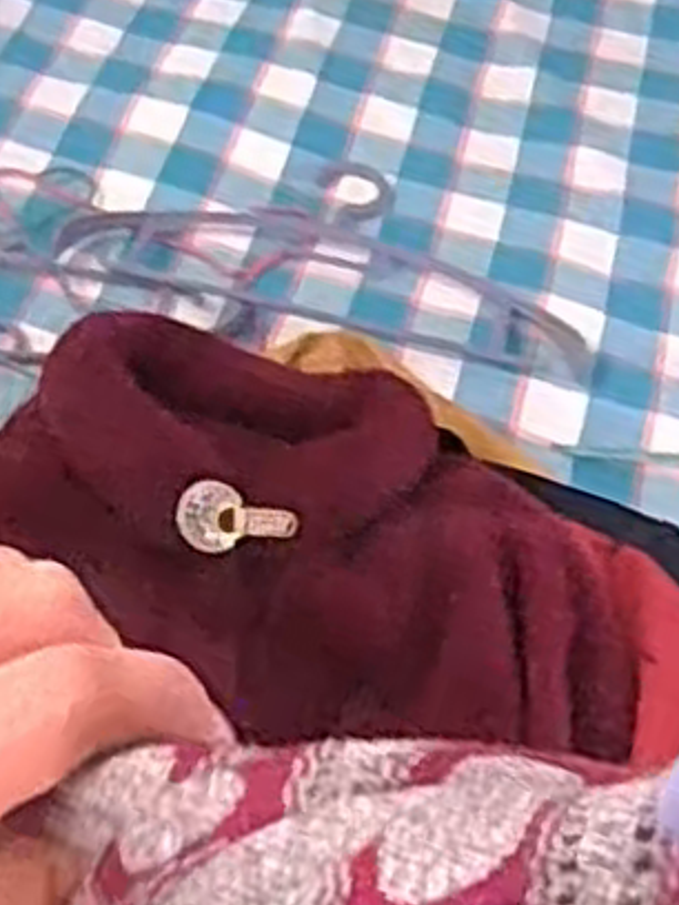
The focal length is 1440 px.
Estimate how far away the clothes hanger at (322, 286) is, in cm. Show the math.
Edges: (52, 259), (585, 340)
Real span: about 41.4 cm
Span in pixels = sqrt((585 - 52)^2 + (340 - 259)^2) = 539 px
Distance from the camera = focal length * real span / span in pixels = 1440 * 41.4 / 539 = 110.6 cm
